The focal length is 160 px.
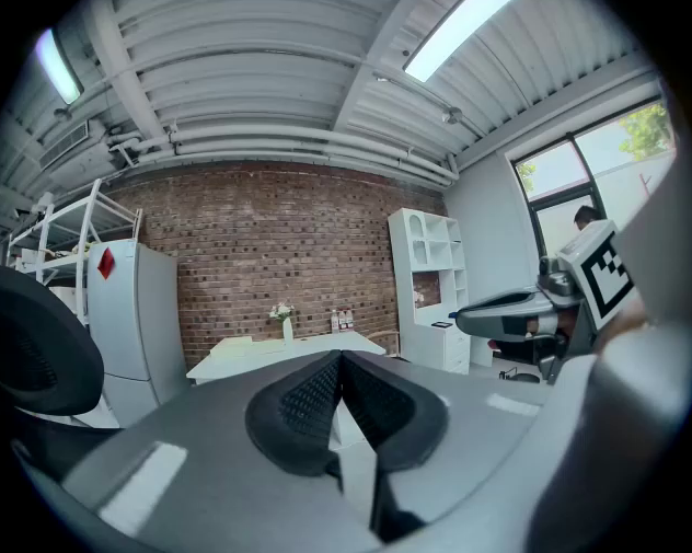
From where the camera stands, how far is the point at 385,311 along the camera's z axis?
1.771 m

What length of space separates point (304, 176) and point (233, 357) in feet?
5.813

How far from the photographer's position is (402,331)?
1.725 meters

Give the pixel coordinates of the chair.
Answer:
(30, 355)

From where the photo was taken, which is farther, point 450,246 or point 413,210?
point 450,246

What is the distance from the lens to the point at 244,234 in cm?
132.7

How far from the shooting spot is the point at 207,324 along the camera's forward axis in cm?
115.3

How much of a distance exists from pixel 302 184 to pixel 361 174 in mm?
757

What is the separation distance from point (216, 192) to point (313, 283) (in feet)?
4.333

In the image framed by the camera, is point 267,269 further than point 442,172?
No

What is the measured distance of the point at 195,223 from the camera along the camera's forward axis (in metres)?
1.159

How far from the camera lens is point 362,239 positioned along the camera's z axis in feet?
5.709

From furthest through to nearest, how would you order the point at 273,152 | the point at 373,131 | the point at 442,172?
the point at 442,172 > the point at 373,131 > the point at 273,152

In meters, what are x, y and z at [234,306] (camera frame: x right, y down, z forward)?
(-0.958, 0.260, 1.257)

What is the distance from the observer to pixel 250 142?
1133mm

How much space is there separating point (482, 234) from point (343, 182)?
191.1 cm

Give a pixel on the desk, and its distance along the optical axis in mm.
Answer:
(287, 350), 1129 mm

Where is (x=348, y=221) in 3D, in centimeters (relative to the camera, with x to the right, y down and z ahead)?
(2.9, -58.4, 169.9)

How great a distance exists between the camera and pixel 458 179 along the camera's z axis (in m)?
1.864
